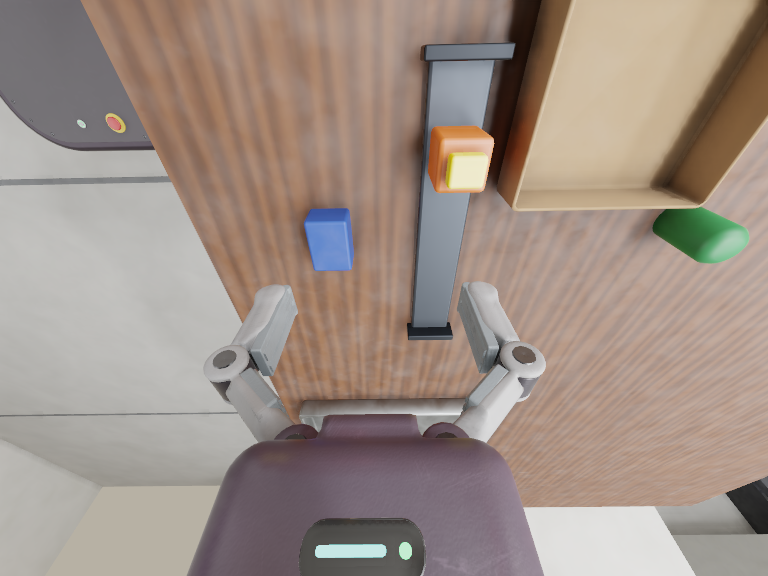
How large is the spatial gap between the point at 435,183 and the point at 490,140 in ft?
0.183

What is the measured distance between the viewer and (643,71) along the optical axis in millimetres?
259

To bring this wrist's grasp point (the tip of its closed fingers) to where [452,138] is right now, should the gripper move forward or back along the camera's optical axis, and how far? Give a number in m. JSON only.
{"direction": "forward", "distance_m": 0.117}

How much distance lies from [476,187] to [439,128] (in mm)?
74

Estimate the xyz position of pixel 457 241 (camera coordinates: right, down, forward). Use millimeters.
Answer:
(96, -61, 365)

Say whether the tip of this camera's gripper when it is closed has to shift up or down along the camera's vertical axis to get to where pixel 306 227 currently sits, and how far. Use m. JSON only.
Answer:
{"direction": "up", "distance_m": 0.073}

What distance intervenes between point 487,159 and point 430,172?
2.65 inches

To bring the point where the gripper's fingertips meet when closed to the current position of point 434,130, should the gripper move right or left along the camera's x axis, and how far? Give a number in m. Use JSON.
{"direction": "right", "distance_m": 0.052}

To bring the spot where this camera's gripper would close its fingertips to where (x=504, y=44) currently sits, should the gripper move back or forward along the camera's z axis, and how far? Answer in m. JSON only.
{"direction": "forward", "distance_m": 0.105}

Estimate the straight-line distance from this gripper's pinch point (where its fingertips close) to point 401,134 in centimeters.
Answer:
24.2

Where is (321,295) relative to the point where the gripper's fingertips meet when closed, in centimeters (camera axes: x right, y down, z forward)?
(-9.5, 0.8, 32.0)

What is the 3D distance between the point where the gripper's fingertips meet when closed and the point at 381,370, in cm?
48.1

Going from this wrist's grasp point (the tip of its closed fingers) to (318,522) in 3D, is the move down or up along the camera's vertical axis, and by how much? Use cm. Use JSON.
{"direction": "down", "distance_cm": 3.4}

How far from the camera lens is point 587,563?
193.4 cm

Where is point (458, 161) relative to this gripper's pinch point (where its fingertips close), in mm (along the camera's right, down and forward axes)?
(65, -108, 111)

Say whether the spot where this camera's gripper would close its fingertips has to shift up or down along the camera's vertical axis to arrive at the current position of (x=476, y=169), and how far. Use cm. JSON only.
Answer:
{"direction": "up", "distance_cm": 10.3}

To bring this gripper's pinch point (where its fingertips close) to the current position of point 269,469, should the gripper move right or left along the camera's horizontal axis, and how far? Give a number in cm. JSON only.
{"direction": "left", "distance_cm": 1.8}

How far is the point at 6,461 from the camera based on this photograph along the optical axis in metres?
2.809

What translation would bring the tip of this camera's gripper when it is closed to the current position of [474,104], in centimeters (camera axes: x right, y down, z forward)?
(9.0, -18.0, 14.8)

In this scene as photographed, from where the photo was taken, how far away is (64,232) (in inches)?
51.70
